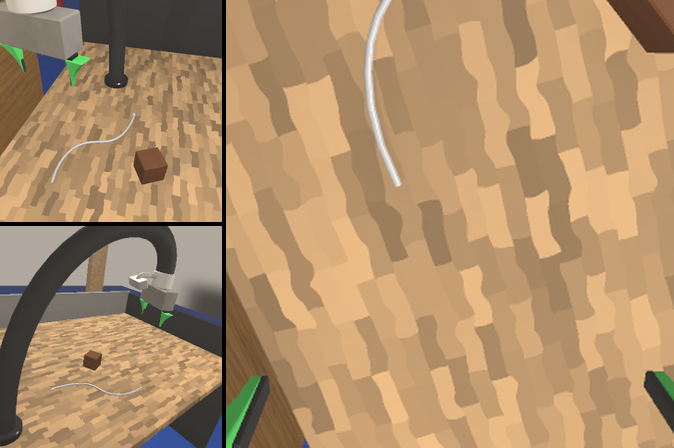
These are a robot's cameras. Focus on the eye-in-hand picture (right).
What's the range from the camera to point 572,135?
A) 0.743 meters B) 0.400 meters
B
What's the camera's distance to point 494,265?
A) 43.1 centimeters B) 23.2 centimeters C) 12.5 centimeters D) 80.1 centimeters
A
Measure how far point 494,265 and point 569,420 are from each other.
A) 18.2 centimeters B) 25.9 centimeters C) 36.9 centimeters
A
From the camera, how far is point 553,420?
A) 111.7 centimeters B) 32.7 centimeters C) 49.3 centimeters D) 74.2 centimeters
C
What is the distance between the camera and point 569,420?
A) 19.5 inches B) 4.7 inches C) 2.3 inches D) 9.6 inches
A
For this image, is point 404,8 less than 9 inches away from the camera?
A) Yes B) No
B
